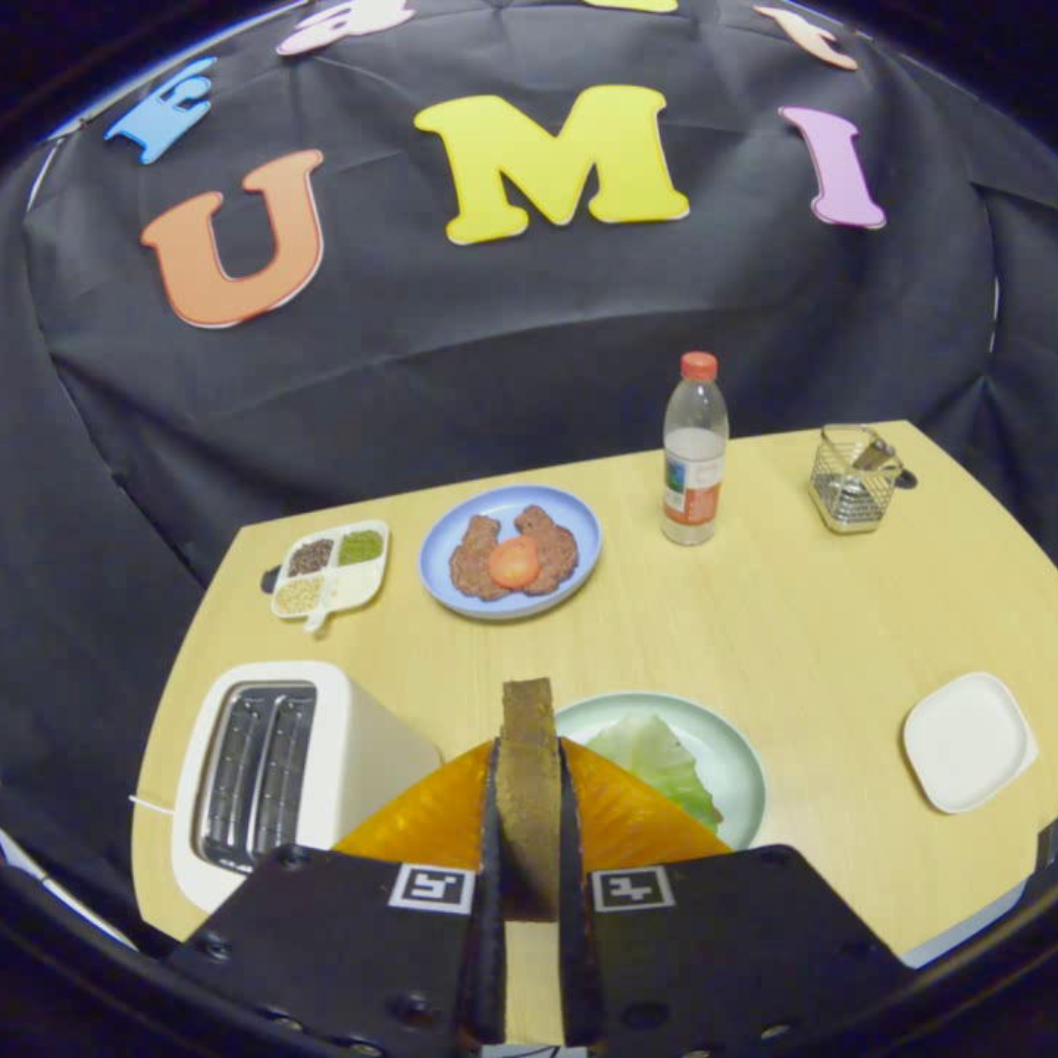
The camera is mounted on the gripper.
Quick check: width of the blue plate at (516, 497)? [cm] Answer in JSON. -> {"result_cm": 21.3}
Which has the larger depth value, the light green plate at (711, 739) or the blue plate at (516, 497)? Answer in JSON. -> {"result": "blue plate"}
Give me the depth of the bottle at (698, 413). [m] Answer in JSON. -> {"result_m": 0.399}
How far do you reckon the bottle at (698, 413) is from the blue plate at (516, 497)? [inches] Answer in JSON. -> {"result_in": 10.8}
